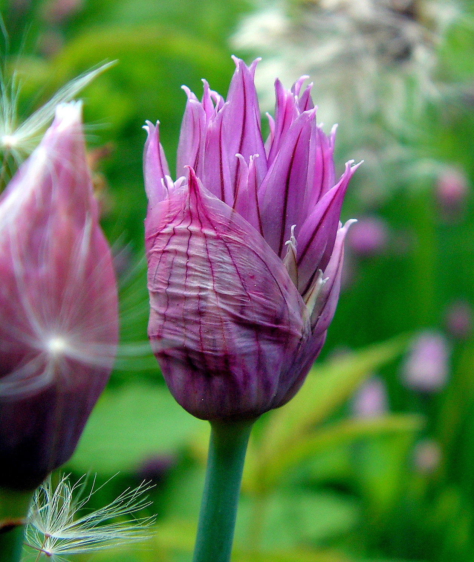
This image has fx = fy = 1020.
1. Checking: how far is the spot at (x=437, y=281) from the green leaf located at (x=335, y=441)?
Approx. 16.9 cm.
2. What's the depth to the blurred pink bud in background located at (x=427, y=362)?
Approx. 34.5 cm.
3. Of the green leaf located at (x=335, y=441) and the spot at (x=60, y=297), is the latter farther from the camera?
No.
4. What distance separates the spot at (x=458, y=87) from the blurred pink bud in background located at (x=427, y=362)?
Approx. 9.6 cm.
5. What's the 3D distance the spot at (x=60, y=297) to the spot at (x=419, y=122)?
Approx. 28.9 cm.
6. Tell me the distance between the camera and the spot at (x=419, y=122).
Approx. 38.0 cm.
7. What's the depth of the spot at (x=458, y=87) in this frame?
Approx. 35.5 cm.
